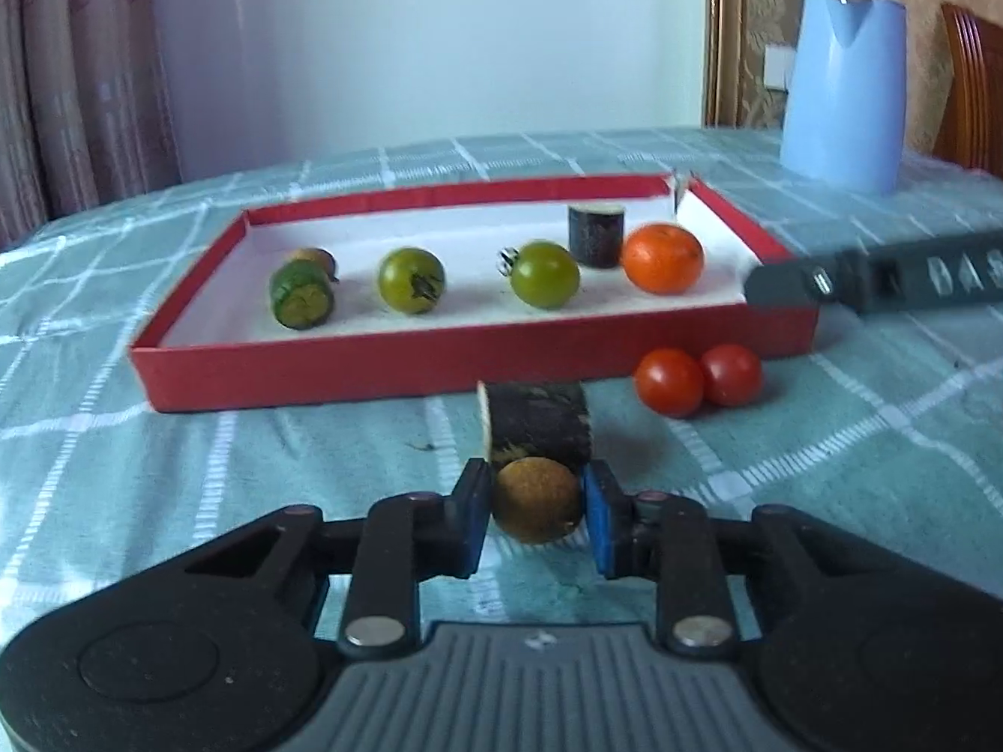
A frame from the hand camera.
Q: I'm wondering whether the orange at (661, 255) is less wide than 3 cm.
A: no
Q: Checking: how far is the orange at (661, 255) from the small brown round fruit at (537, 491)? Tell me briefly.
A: Looks like 18.8 cm.
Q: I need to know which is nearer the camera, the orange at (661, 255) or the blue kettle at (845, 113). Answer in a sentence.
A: The orange is closer to the camera.
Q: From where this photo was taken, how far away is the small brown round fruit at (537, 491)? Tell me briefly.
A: Looks like 13.6 cm.
